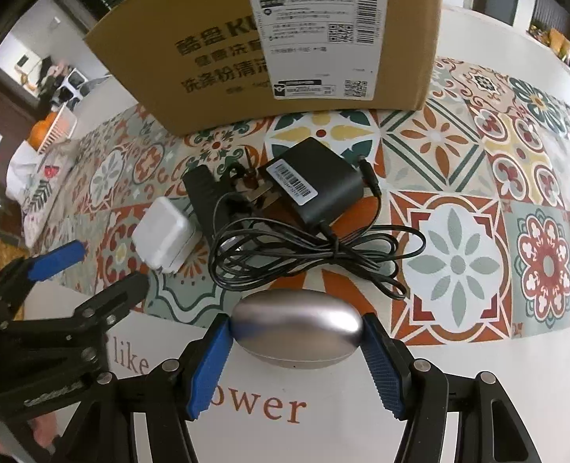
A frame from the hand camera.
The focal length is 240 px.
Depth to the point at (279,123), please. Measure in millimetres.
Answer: Roughly 193 mm.
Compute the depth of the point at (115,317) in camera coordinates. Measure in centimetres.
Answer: Roughly 9.7 cm.
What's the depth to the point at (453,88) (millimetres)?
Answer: Roughly 164 mm.
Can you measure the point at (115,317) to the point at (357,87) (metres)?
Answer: Roughly 0.209 m.
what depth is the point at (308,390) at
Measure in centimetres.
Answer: Roughly 12.2 cm.
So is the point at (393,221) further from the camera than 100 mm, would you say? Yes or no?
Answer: Yes.
